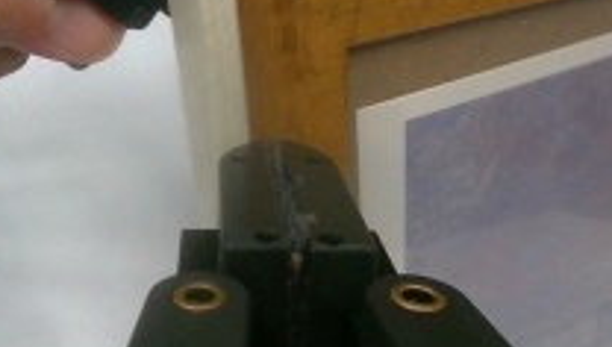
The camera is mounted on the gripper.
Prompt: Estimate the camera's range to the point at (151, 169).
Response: 30.2 cm.

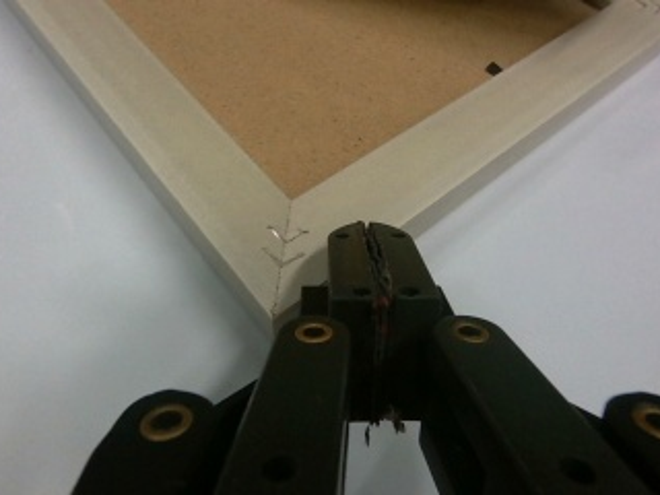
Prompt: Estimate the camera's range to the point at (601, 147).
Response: 20.7 cm.

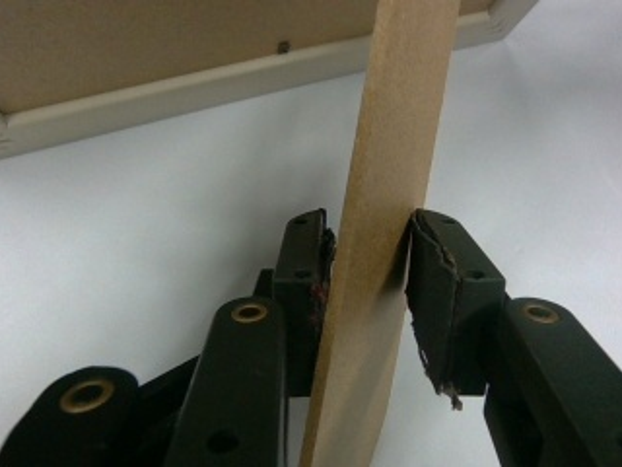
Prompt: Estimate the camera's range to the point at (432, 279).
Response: 8.3 cm.

